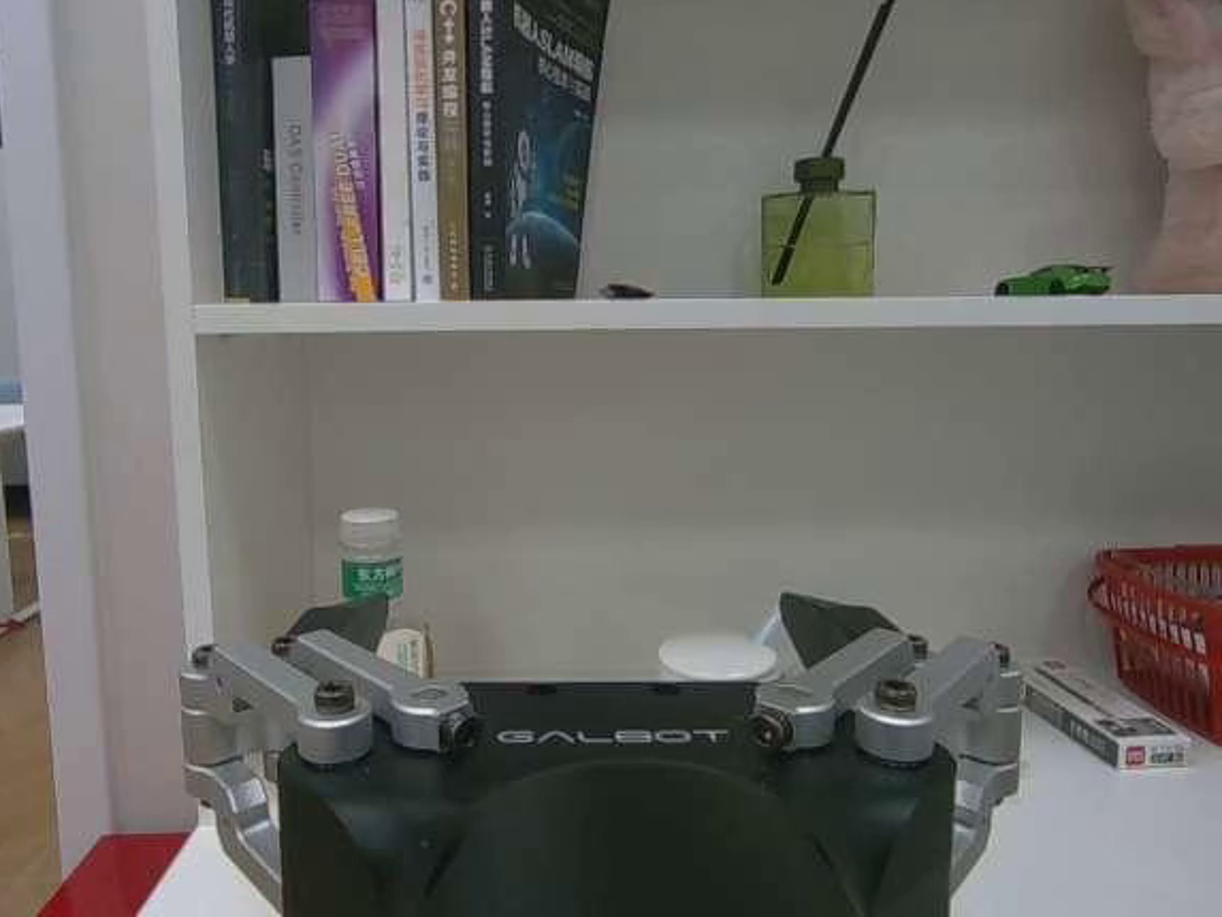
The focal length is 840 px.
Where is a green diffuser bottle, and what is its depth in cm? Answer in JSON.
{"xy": [822, 224], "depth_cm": 69.0}
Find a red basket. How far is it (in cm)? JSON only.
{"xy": [1159, 596], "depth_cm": 65.7}
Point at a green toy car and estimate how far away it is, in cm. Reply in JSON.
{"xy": [1067, 278], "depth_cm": 59.9}
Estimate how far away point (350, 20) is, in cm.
55.0
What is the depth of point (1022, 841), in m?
0.54
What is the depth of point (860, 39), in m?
0.73
